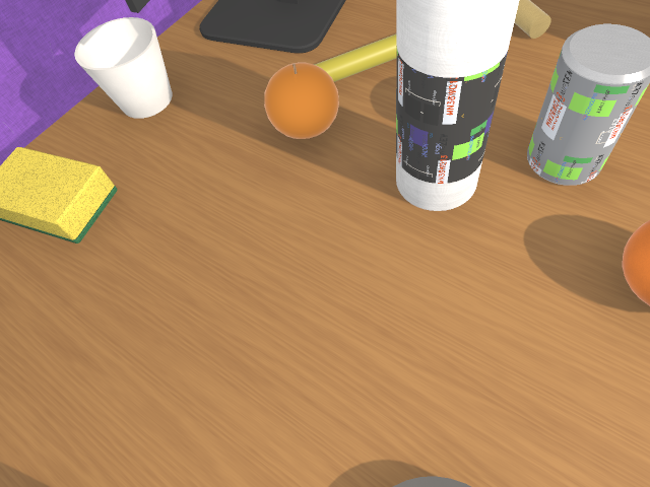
> From the camera's point of view, is the sponge at 53,194 more than 0.24 metres away?
yes
> The cup at 134,77 — depth, in meters? Digits only.
0.505
> How far does the camera sit from the can at 589,101, in meters? Digits only.
0.357
> Say the depth of pixel 18,219. [meters] Digits only.
0.474
> Please estimate how far the cup at 134,77 lies from the sponge at 53,194. [meters] Digits only.
0.147
> Distance between the can at 589,101 and pixel 18,219 please
[meters] Digits only.
0.517
> Pixel 41,331 is less than 0.3 metres from camera, true?
no
> Can you estimate how far pixel 344,182 is from pixel 389,228, in meters? Digits only.
0.070
